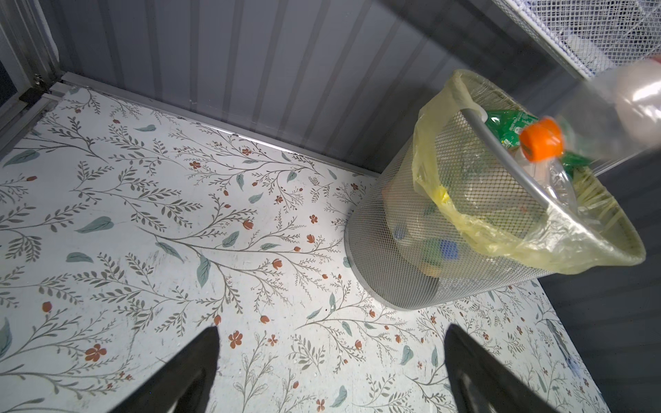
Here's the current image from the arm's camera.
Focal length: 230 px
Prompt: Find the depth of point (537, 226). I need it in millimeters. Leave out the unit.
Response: 188

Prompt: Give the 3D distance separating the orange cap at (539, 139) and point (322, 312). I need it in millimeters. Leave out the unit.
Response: 323

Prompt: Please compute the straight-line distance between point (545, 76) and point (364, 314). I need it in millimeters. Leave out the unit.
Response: 549

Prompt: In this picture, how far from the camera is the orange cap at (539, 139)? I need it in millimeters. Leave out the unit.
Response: 225

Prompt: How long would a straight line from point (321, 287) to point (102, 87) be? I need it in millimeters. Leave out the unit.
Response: 481

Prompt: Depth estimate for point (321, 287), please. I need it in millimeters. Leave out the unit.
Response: 364

